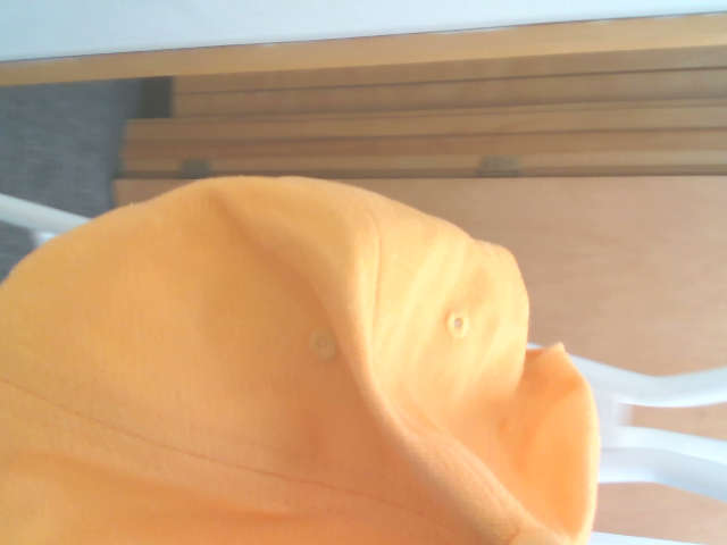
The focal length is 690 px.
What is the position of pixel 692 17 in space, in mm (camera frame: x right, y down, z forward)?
(289, -220, 613)

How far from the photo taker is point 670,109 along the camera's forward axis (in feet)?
5.078

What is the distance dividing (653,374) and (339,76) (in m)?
1.110

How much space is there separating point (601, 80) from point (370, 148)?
576 mm

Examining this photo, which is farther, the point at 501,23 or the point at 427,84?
the point at 427,84

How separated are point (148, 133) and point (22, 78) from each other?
1194 mm

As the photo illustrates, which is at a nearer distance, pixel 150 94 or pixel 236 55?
pixel 236 55

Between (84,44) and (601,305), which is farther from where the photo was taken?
(601,305)

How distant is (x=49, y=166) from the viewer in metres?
1.759

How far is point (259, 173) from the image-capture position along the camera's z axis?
1.890 m

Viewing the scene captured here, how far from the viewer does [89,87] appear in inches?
73.67

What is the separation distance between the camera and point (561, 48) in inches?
26.06

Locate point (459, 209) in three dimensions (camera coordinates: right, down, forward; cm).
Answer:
(23.4, -14.0, 170.3)

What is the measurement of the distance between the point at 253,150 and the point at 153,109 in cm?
38.4

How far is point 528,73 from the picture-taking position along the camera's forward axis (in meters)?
1.678

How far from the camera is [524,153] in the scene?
1.654 m

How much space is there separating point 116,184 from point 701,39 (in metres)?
1.718

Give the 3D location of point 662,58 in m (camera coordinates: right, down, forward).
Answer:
(0.674, -0.470, 1.573)

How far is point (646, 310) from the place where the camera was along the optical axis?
167.6 cm

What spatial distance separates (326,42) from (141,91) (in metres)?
1.520

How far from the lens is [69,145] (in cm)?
182.4
